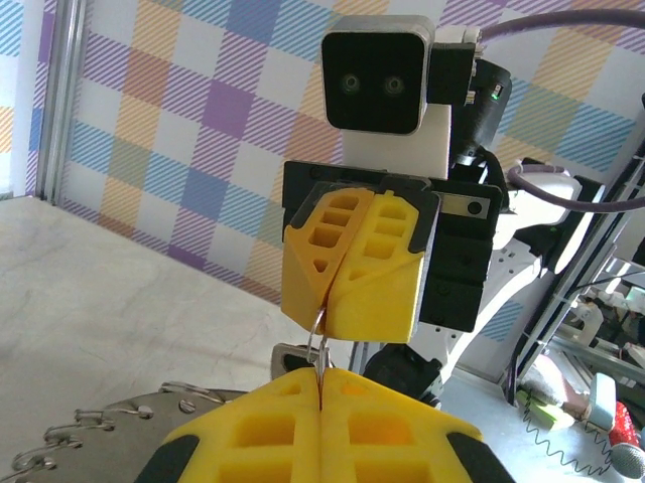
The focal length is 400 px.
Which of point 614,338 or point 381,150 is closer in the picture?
point 381,150

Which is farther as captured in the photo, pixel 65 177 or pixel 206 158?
pixel 65 177

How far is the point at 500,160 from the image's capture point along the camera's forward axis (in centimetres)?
68.3

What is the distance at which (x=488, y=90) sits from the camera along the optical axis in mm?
228

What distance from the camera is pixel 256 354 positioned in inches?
23.51

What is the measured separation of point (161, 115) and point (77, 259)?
32.3 cm

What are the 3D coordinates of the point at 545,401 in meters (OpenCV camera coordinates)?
(0.420, 0.292, 0.718)

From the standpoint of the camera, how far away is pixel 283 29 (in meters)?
0.694

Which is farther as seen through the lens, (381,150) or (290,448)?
(381,150)

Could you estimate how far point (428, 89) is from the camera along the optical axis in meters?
0.161

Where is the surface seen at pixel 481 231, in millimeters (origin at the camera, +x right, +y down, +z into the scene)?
(75, -5, 179)

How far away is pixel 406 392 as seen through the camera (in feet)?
1.391

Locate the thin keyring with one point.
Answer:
(320, 337)

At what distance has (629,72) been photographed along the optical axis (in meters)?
0.614

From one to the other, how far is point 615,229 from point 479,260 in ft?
2.043

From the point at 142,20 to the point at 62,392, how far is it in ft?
2.186

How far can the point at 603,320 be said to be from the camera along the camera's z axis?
3.711 feet

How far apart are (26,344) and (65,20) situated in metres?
0.622
